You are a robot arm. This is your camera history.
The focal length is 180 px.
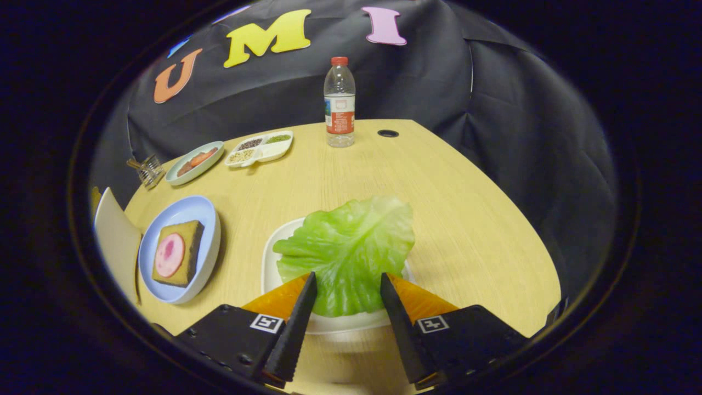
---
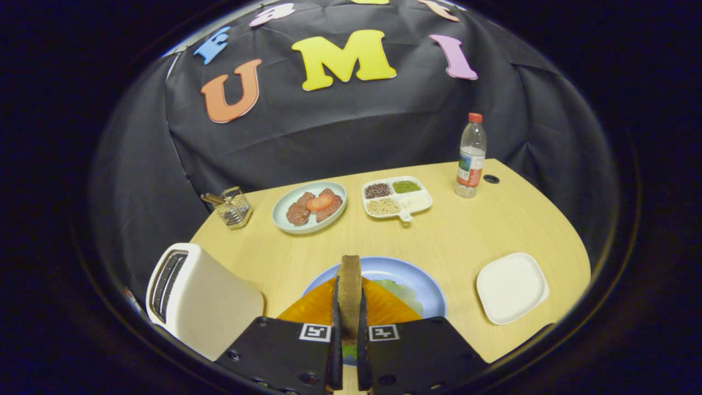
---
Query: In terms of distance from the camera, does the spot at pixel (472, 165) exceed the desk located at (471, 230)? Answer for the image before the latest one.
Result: Yes
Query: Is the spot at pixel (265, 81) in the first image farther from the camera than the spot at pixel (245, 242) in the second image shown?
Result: Yes
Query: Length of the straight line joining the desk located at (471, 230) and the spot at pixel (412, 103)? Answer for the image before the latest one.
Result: 69.1 centimetres
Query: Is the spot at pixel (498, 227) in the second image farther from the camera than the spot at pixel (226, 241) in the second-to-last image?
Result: Yes
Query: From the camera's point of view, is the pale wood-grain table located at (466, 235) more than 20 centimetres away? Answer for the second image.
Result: Yes
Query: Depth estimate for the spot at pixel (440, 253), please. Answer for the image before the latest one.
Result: 17.2 centimetres
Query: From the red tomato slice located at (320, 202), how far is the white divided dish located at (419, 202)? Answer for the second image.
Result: 24.7 centimetres
